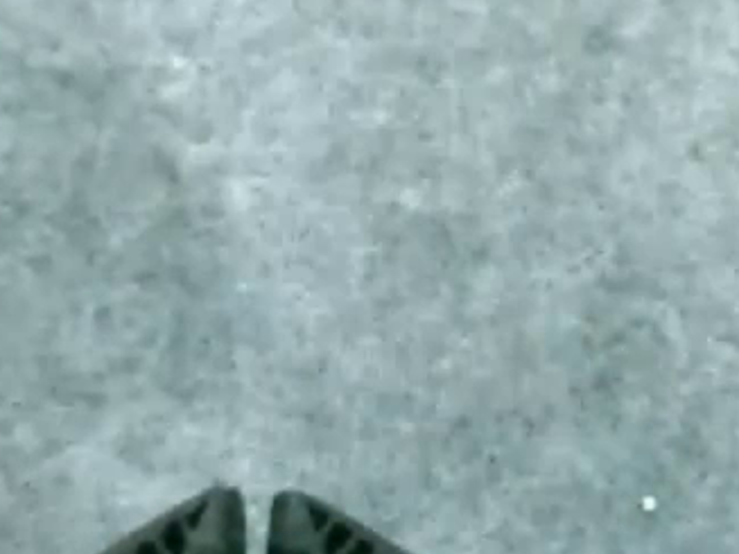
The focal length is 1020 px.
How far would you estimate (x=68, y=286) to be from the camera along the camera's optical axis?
13.4 cm

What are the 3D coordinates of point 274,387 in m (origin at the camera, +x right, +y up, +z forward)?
(-0.013, -0.015, 0.135)

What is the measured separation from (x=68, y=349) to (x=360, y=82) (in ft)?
0.178

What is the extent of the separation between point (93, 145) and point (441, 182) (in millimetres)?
48

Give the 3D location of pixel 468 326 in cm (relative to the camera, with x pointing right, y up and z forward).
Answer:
(1.4, -0.7, 13.9)

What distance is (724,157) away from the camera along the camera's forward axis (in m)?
0.148

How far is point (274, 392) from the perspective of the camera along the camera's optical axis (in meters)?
0.135

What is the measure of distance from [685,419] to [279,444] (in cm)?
5.6

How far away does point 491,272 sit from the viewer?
0.141 m

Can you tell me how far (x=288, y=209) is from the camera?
139 mm

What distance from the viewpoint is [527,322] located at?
0.140 meters

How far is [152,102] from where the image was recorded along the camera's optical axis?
0.139 meters

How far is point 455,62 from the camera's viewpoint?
14.6 centimetres

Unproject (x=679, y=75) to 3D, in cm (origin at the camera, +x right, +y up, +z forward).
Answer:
(4.4, 2.9, 15.0)

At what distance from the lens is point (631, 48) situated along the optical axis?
0.491 ft

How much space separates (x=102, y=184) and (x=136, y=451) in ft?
0.118

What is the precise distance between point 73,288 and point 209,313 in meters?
0.018

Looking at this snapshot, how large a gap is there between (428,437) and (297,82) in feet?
0.171
